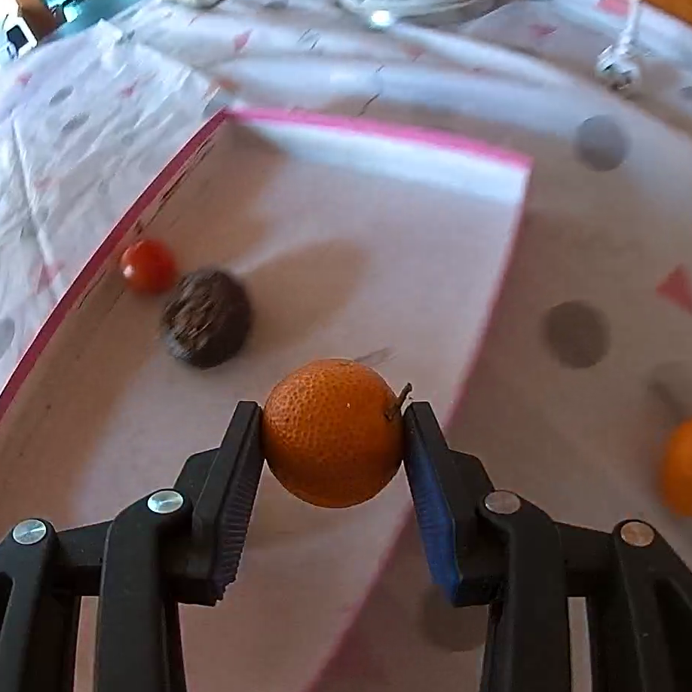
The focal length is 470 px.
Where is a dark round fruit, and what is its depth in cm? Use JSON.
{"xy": [206, 316], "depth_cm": 19.0}
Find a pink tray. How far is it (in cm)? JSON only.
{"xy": [369, 242], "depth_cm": 22.2}
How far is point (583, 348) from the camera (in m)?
0.175
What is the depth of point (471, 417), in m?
0.171
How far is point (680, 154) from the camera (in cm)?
18.9
